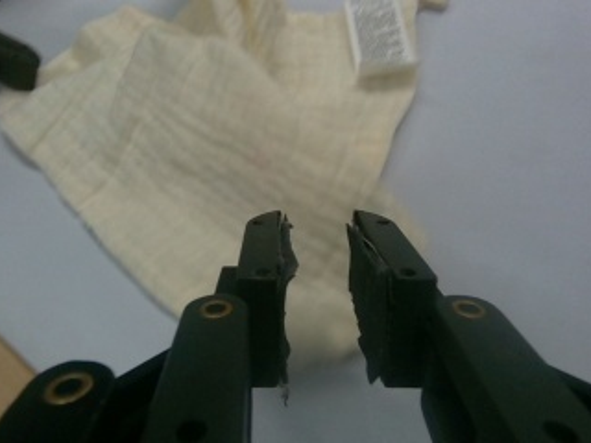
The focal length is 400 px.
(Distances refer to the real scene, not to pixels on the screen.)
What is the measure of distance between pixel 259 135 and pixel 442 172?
8.3 cm

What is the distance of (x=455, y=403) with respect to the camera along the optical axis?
6.1 centimetres

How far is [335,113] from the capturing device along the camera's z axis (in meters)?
0.20

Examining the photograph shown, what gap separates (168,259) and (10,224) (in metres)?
0.10

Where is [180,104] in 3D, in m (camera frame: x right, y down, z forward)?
(-0.059, -0.060, 0.203)

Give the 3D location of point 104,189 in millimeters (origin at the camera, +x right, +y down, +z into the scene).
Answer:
(-99, -17, 205)

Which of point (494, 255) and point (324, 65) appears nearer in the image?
point (494, 255)

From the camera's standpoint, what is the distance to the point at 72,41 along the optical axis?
0.949 feet

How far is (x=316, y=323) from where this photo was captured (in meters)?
0.14

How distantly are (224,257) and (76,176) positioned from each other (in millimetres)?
105

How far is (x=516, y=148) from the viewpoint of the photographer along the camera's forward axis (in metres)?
0.18

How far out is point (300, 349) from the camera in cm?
13.9

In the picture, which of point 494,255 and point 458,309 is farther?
point 494,255

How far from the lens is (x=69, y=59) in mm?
269

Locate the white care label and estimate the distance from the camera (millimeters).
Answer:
[381,34], 228 millimeters

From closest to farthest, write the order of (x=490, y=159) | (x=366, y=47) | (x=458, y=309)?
(x=458, y=309) → (x=490, y=159) → (x=366, y=47)

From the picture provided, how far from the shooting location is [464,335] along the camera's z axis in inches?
2.49

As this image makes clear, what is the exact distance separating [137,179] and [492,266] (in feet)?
0.55
